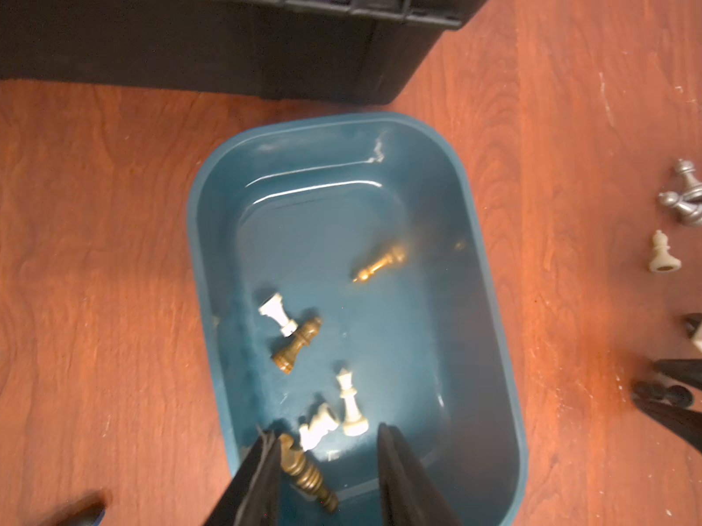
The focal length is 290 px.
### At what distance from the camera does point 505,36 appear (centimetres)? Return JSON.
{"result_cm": 29.2}

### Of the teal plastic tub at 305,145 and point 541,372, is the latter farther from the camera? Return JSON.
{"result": true}

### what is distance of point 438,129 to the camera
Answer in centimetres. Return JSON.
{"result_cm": 26.4}

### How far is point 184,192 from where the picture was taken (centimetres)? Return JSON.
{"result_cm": 21.0}

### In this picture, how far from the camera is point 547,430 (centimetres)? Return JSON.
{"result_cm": 26.3}

